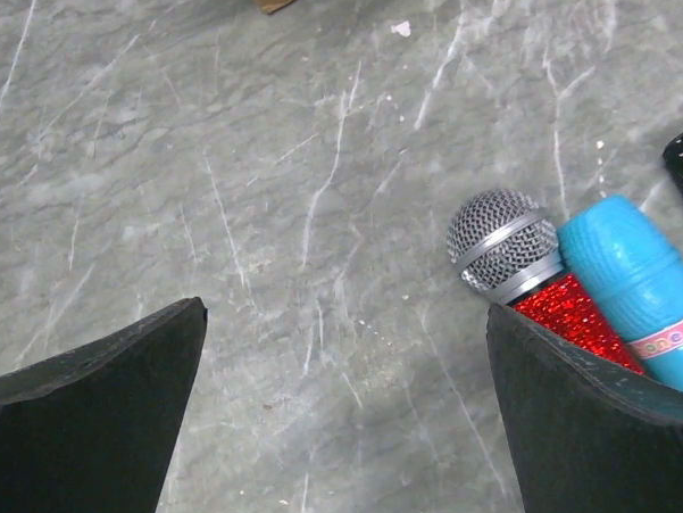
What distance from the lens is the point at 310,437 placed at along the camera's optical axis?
250 mm

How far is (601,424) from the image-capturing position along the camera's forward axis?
0.250 feet

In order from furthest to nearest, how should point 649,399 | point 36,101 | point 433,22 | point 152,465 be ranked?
point 36,101 → point 433,22 → point 152,465 → point 649,399

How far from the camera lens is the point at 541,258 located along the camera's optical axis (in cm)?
21.4

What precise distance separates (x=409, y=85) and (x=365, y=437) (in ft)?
0.655

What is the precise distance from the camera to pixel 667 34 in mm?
275

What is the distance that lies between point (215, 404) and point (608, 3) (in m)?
0.324

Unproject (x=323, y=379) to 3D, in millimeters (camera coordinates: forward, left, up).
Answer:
(256, 9, -64)

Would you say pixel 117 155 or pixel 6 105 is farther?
pixel 6 105

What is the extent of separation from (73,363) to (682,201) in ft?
0.929

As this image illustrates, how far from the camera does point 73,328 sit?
28.4 cm

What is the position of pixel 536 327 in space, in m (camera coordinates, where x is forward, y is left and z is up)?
(0.118, -0.048, -0.017)

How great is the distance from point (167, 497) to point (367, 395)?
0.376ft

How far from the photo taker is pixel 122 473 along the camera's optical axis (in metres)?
0.102

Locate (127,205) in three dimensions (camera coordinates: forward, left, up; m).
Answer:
(0.298, 0.127, 0.031)

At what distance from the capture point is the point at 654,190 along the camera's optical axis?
254mm

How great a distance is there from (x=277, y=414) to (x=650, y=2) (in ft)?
1.048

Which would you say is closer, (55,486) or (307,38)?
(55,486)

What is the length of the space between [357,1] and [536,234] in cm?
19.7

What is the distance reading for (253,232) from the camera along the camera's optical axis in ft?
0.925

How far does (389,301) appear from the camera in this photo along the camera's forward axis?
261 mm

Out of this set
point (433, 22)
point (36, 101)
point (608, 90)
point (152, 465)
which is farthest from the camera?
point (36, 101)

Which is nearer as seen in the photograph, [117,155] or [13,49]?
[117,155]
